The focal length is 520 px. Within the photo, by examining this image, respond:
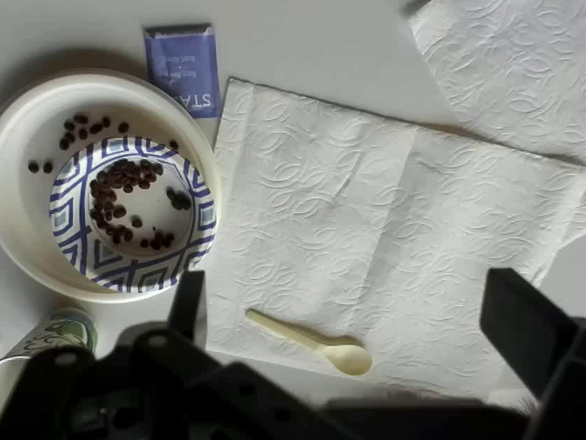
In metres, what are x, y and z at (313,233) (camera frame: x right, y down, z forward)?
(0.019, 0.013, 0.514)

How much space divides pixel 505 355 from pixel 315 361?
42.2cm

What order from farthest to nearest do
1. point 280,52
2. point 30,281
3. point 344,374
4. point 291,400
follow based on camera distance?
point 344,374
point 30,281
point 280,52
point 291,400

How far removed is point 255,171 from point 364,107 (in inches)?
4.59

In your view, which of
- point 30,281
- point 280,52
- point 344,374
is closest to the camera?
point 280,52

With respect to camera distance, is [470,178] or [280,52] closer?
[280,52]

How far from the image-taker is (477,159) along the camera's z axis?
1.666 ft

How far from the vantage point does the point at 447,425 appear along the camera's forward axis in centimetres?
9.4

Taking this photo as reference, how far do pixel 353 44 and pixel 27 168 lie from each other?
323 millimetres

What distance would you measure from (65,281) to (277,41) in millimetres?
308

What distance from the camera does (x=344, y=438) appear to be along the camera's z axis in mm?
77

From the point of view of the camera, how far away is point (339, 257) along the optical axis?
0.525 m

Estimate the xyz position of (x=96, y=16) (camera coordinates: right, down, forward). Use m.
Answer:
(-0.170, -0.176, 0.438)

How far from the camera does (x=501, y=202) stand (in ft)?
1.718

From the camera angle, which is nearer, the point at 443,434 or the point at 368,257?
the point at 443,434

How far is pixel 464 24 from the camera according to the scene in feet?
1.539

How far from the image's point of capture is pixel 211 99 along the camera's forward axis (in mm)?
467

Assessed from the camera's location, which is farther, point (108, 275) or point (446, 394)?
point (446, 394)

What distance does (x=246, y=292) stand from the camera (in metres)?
0.529

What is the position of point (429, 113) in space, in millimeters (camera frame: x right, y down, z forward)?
(125, -98, 492)

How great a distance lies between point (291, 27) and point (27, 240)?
0.323m

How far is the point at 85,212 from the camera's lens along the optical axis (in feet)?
1.595

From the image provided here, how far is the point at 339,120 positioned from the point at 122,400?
0.406 m
